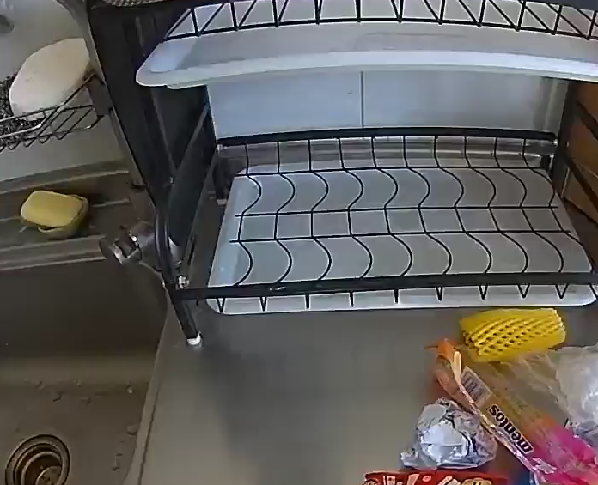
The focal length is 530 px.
Input: Identify whichever of point 180,333 and point 108,40 lies farther from the camera.
[A] point 180,333
[B] point 108,40
Output: A
Input: What's the distance to point 311,129 from the camera position?
[A] 619 mm
[B] 1285 mm
Output: A
Input: Point 491,81 to point 108,40, how far?
[A] 415 mm
[B] 102 mm
[C] 163 mm
[D] 260 mm
Output: A
Input: Tell me whether point 491,81 is closer to the camera than point 51,436.
[A] No
[B] Yes
Output: B
Input: How far into the scene is point 495,220, counting from the camera?
[A] 234 mm
[B] 107 mm
[C] 512 mm
[D] 1123 mm
Output: C
Input: How much distance lies between point 51,436 and point 311,129, point to point?
[A] 553 mm
[B] 974 mm
Output: A
